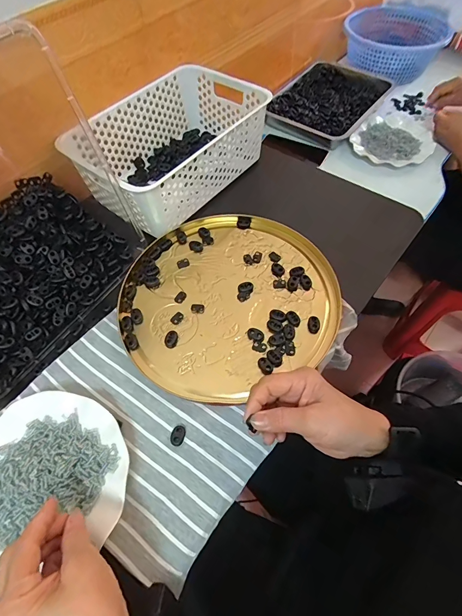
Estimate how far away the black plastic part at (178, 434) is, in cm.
37.9
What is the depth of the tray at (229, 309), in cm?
47.5
